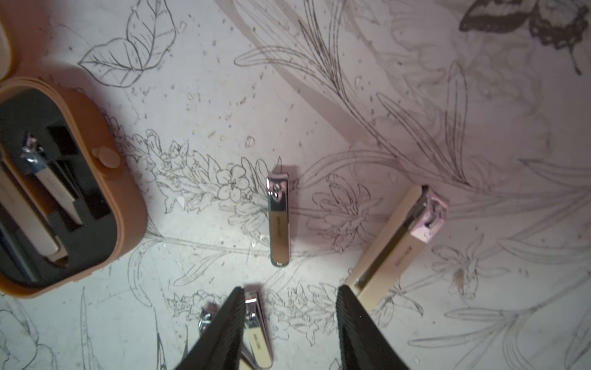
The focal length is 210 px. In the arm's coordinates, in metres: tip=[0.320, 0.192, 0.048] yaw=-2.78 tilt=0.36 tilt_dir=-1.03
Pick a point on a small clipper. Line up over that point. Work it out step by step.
Small clipper: at (417, 220)
Spot straight below the gripper: (296, 258)
Error right in the image ≈ 0.065 m
Error up in the image ≈ 0.030 m
Image right, in the arm's axes = (cos(yaw), sin(yaw)) = (cos(-2.78), sin(-2.78)) = (-0.935, -0.354)
Image up, in the arm's axes = (-sin(yaw), cos(yaw)) = (0.354, -0.935)
Move = error right × image right + error up × image up = 0.065 × (-0.935, -0.354) + 0.030 × (0.354, -0.935) = (-0.050, -0.051) m
Target = tip + move = (0.320, 0.192) + (-0.050, -0.051) = (0.270, 0.141) m
Length of the move = √((-0.050)² + (-0.051)²) = 0.071 m
Lined up before the move (within 0.02 m)? 0.071 ≥ 0.02, so no
